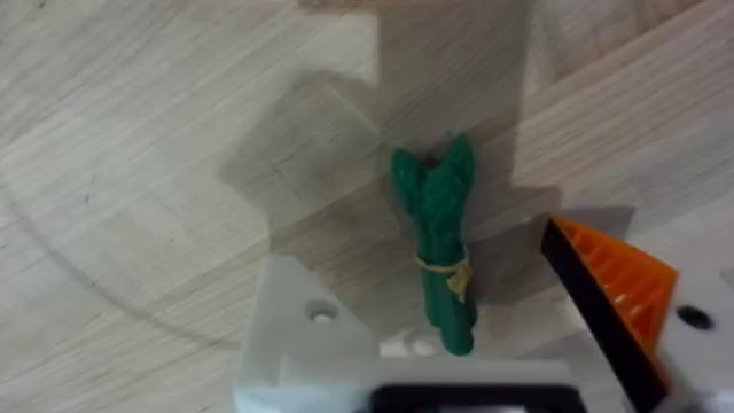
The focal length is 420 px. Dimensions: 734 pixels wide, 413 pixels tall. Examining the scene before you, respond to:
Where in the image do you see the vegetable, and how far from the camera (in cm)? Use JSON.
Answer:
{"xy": [440, 230], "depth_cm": 17.1}

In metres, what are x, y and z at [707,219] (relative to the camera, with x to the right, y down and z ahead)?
(0.166, 0.004, 0.201)

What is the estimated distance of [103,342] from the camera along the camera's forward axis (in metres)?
0.221

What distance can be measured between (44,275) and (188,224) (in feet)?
0.257

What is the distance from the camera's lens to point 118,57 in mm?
158

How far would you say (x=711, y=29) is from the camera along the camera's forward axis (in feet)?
0.532

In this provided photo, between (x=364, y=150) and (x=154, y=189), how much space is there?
0.307 ft

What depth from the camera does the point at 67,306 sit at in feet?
0.688

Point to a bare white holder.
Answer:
(301,327)

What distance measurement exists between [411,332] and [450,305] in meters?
0.044

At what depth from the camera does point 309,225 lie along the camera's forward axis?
7.65 inches

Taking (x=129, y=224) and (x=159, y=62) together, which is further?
(x=129, y=224)

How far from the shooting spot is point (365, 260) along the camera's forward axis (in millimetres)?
205

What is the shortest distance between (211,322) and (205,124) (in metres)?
0.106

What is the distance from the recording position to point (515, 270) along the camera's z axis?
211 millimetres

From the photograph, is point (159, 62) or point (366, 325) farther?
point (366, 325)

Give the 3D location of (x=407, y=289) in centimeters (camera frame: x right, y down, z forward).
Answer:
(2.3, 4.0, 21.3)

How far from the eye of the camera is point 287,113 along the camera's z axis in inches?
6.70

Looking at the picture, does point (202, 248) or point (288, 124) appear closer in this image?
point (288, 124)
